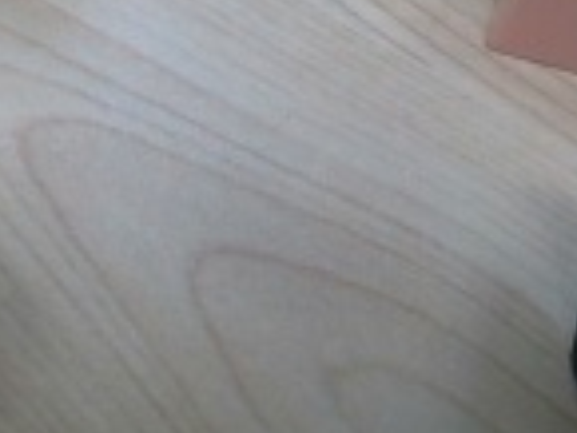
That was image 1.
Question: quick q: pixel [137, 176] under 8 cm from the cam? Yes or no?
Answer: no

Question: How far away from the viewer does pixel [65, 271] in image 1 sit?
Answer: 10.5 cm

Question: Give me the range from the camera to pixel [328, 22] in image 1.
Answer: 12.8 cm

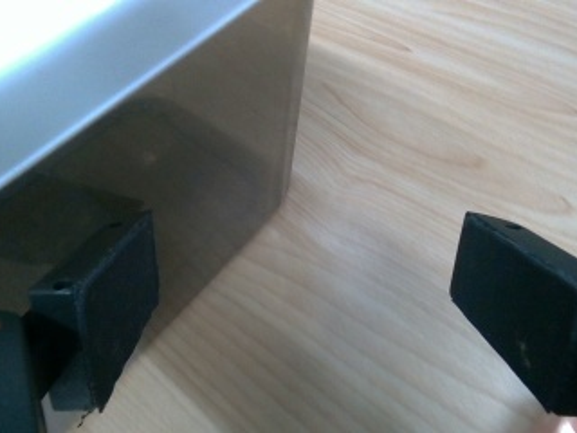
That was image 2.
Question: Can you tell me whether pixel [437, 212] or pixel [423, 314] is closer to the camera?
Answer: pixel [423, 314]

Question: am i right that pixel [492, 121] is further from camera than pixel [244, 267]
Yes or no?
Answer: yes

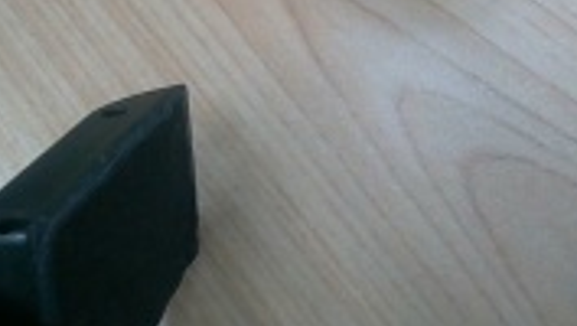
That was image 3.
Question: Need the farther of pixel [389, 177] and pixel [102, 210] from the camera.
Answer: pixel [389, 177]

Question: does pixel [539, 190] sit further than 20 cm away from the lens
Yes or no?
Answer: no

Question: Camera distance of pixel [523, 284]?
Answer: 9.6 cm

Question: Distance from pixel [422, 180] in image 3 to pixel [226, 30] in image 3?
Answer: 4.2 cm

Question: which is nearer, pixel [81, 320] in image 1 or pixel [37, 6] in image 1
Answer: pixel [81, 320] in image 1

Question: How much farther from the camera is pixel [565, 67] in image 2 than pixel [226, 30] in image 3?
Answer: 11.7 cm

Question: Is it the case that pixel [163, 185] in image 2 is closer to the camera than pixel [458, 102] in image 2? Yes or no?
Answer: yes

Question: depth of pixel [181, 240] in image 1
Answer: 10.9 cm

